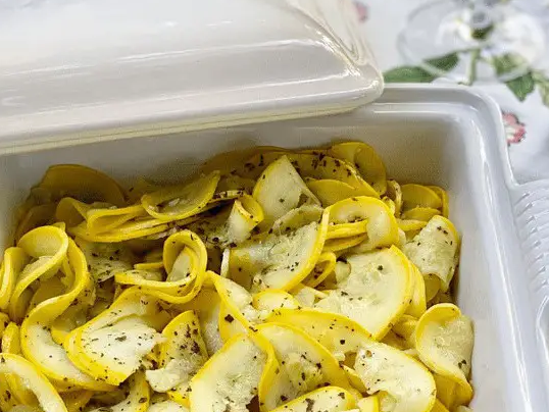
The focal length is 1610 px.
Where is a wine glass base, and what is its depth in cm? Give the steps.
Position in the image: (469, 43)
Edges: (398, 37), (543, 47)
Size in pixels = √((543 − 398)² + (47 − 37)²) = 145 px
Physical size ≈ 7.9 cm
Depth = focal length × physical size / size in pixels = 1610 × 7.9 / 145 = 87.7 cm
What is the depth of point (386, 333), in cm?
68.1
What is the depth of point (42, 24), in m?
0.724
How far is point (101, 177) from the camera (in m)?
0.750
